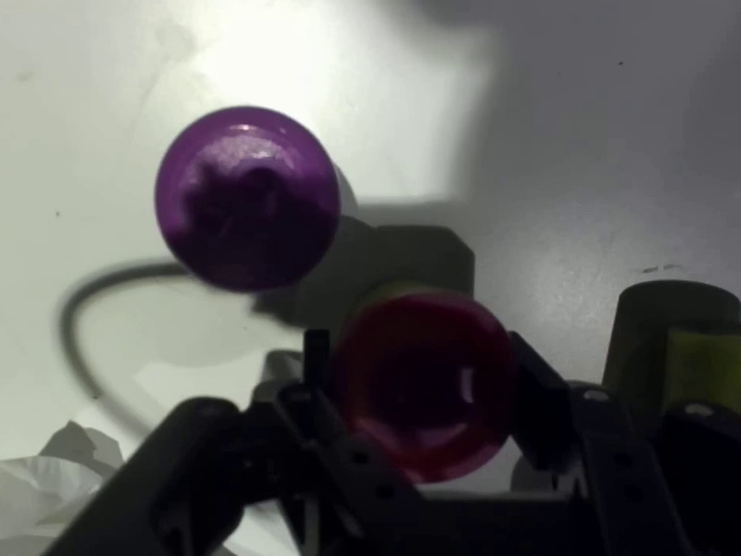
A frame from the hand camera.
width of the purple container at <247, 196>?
About 45 mm, judging by the image.
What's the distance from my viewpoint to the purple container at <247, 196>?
Around 136 mm.
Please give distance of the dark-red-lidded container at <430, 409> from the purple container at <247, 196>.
roughly 71 mm
